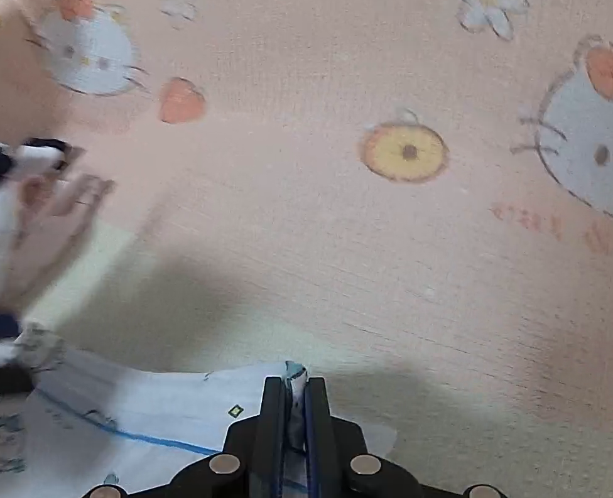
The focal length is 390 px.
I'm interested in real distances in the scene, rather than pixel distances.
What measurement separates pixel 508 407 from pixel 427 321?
6.4 centimetres

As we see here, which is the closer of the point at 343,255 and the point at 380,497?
the point at 380,497

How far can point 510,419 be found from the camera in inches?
6.31

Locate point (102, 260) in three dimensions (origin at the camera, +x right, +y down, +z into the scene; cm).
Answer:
(-15.1, 0.5, 25.8)

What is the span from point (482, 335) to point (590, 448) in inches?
3.57

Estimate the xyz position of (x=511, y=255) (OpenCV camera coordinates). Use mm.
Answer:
(124, 0, 211)

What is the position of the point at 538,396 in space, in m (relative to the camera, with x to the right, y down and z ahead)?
(0.122, 0.072, 0.164)

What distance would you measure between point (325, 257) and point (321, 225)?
0.027 meters

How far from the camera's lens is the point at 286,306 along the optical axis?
0.214 meters

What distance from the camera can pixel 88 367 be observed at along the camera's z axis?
19.0 centimetres

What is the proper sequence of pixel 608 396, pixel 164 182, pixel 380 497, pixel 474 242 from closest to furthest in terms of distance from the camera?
pixel 380 497
pixel 608 396
pixel 474 242
pixel 164 182

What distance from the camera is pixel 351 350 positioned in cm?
19.5

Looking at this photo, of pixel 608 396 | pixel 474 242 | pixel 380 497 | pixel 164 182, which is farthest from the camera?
pixel 164 182

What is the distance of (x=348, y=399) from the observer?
0.586 feet

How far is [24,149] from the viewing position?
356 millimetres

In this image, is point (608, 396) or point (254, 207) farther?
point (254, 207)

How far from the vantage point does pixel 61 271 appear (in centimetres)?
25.8

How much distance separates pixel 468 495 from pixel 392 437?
4.15 inches

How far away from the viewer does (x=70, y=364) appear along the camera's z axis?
7.53 inches

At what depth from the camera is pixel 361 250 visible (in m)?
0.230

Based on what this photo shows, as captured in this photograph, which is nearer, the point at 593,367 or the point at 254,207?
the point at 593,367

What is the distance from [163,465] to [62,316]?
0.138 meters

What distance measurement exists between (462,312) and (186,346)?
15.5 cm
